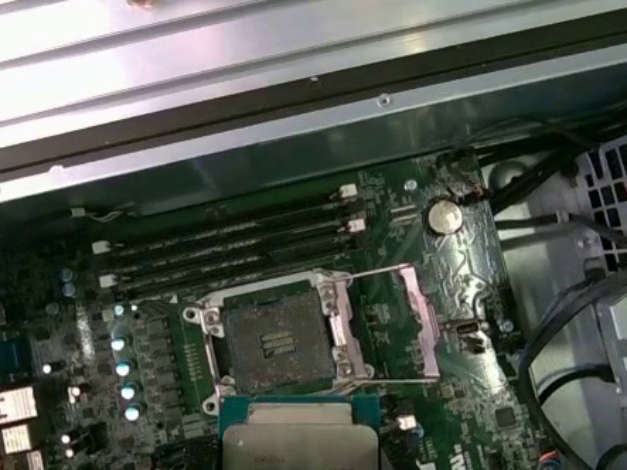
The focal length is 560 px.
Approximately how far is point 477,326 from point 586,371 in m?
0.08

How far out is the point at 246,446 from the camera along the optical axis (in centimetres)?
15.3

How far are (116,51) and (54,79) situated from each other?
45mm

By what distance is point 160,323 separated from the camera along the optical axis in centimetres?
32.4

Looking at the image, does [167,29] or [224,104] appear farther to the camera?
[167,29]

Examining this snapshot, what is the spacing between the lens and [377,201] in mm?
343

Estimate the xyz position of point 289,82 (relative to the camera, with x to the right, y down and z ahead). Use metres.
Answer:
(-0.009, -0.052, 0.193)

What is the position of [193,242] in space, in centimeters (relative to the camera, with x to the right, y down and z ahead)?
(-7.2, 0.5, 33.2)

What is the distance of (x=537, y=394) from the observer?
1.108ft

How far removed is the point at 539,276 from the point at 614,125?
9.8cm

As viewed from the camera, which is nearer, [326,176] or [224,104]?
[224,104]

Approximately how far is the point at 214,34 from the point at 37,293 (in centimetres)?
19.9

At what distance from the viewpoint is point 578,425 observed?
0.35 metres

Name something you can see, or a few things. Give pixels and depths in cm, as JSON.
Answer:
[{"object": "cpu cover", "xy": [389, 320], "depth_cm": 33.8}]

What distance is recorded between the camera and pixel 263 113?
0.632ft

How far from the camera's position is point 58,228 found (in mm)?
306

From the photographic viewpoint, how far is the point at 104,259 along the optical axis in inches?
12.50

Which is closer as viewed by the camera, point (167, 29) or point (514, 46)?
point (514, 46)
